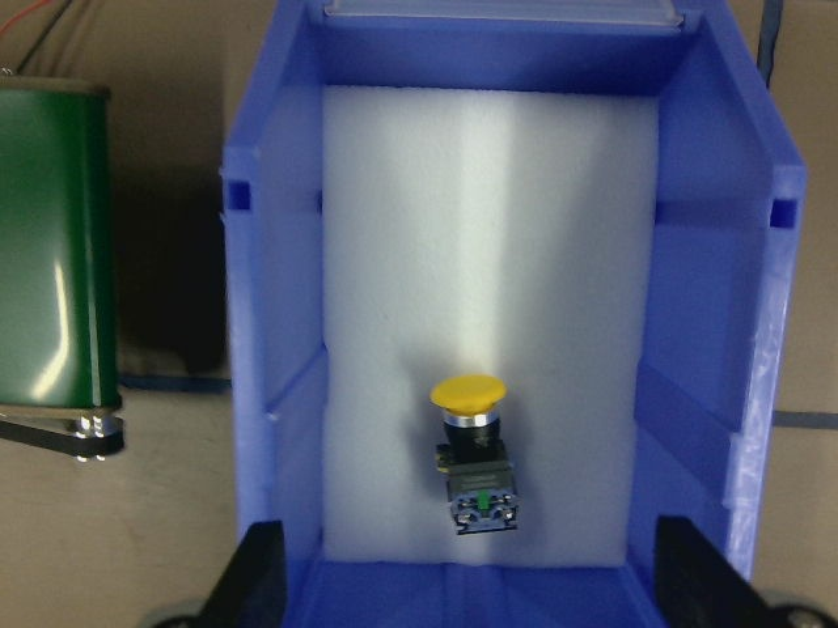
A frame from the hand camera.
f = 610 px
1. Would recording the width of the yellow button at (466, 395) in place of the width of the white foam underestimate or overestimate the true width of the white foam?
underestimate
2. A case fits the white foam snugly. Would there be room to spare if the yellow button at (466, 395) were put in it instead?
yes
